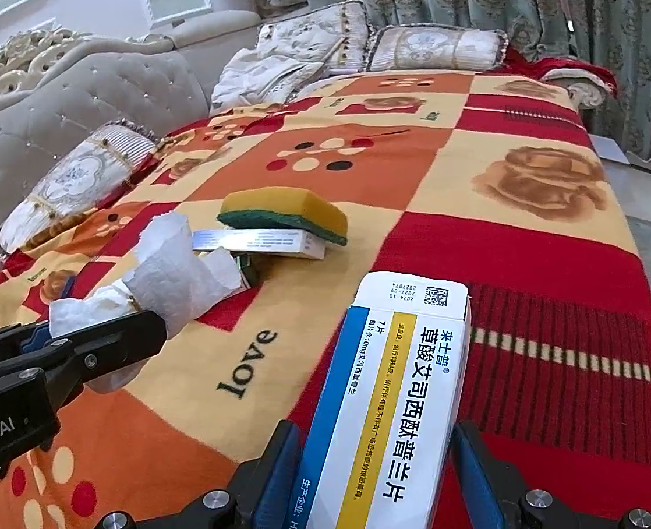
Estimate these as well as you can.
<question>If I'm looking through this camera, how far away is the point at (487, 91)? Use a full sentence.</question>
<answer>Looking through the camera, the point at (487, 91) is about 0.684m away.</answer>
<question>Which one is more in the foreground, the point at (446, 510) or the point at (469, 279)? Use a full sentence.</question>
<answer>Between the point at (446, 510) and the point at (469, 279), the lens is nearest to the point at (446, 510).</answer>
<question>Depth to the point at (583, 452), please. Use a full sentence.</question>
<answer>The distance from the camera to the point at (583, 452) is 0.131m.</answer>
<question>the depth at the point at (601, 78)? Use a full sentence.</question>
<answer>The point at (601, 78) appears at a camera distance of 0.835m.</answer>
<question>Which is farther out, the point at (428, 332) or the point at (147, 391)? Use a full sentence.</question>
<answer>In terms of distance to the camera, between the point at (428, 332) and the point at (147, 391) the larger belongs to the point at (147, 391).</answer>
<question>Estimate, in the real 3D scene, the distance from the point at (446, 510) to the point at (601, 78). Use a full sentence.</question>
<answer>The real-world distance between the point at (446, 510) and the point at (601, 78) is approximately 1.352m.</answer>
